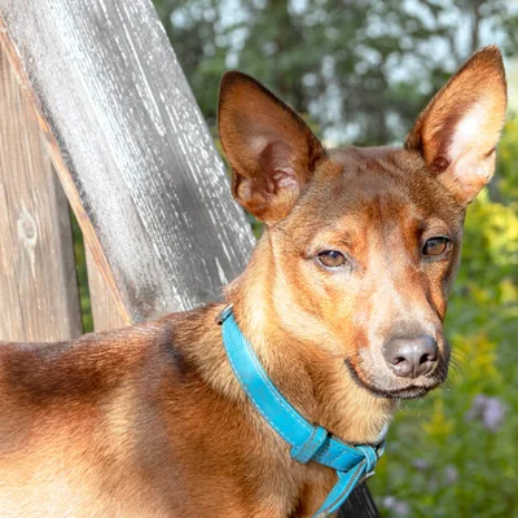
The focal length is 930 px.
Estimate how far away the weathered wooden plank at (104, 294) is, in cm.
252.5
